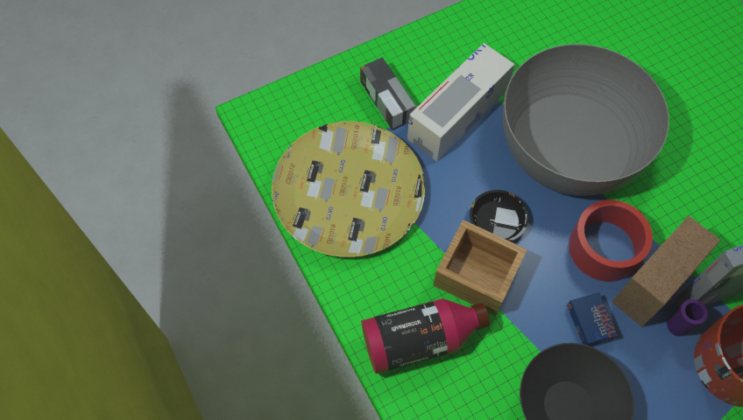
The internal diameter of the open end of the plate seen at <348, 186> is 7.8in.
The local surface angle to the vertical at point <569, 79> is 25°.
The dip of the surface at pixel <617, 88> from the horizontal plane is 69°.
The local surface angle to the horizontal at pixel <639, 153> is 63°.
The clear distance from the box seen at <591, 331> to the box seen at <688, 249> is 0.7in.
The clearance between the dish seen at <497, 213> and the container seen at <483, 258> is 0.2in.
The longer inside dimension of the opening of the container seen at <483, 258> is 2.7in.
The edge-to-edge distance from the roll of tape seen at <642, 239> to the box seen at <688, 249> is 0.2in.
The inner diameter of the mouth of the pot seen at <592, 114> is 8.2in.
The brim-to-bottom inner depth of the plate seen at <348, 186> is 0.7in.
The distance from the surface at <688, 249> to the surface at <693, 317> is 3.4in.
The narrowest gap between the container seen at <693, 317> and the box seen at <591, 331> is 2.7in.
